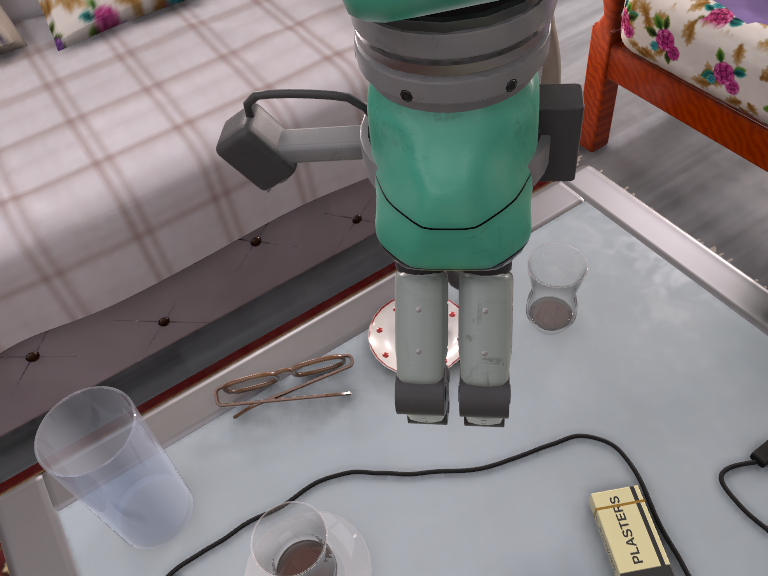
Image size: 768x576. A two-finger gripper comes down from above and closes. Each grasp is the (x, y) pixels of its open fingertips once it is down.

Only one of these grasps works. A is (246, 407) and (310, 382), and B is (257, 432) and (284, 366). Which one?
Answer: B

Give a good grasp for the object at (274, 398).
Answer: [[288, 359], [294, 426]]

